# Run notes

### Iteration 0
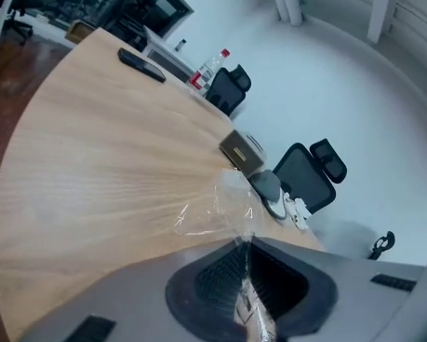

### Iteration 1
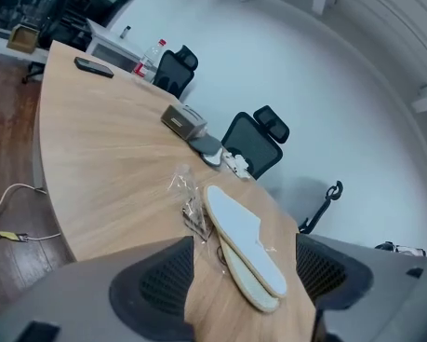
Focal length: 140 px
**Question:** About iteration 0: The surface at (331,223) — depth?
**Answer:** 1034mm

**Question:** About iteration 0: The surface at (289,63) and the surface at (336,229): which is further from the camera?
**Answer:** the surface at (289,63)

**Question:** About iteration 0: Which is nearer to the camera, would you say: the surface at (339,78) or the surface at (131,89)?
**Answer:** the surface at (131,89)

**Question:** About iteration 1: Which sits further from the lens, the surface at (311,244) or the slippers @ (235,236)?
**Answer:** the slippers @ (235,236)

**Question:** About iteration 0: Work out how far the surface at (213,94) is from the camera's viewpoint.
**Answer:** 1343mm

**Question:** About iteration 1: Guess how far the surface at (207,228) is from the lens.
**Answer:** 257mm

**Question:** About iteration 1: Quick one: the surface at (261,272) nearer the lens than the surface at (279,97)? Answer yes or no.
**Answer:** yes

